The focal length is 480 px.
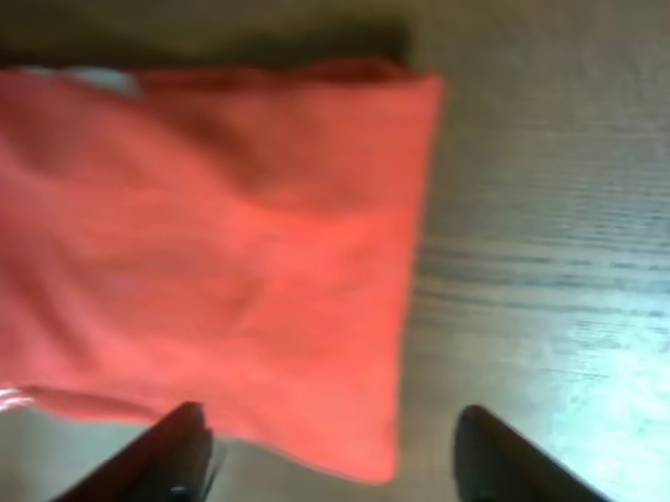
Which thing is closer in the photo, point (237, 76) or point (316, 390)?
point (237, 76)

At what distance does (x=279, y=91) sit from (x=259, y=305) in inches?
3.48

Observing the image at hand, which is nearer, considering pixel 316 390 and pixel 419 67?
pixel 419 67

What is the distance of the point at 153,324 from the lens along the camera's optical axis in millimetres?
215

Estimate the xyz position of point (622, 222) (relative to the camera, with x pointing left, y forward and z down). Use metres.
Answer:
(-0.103, 0.170, -0.010)

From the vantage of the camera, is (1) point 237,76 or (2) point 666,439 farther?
(2) point 666,439

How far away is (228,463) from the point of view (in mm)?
274

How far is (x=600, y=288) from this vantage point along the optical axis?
0.18 m

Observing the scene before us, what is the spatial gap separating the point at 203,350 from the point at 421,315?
99 mm

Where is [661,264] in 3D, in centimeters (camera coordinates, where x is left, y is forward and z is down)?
(-11.9, 17.3, 0.5)

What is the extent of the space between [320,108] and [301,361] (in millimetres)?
108

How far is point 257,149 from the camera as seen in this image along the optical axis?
0.17m

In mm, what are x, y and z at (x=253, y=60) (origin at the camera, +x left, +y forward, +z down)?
(31, 179, -72)

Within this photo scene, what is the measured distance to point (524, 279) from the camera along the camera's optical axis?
0.615 ft

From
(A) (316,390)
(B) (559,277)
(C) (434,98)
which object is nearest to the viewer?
(C) (434,98)

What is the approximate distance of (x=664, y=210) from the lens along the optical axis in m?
0.17

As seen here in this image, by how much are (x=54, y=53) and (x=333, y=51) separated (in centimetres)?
12.1

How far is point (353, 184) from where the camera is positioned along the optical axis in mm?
175

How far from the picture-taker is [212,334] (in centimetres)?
21.1

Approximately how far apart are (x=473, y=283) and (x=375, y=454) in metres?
0.10

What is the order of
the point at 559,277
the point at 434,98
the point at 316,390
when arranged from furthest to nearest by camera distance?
the point at 316,390, the point at 559,277, the point at 434,98

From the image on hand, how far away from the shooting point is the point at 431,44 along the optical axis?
16.2 cm
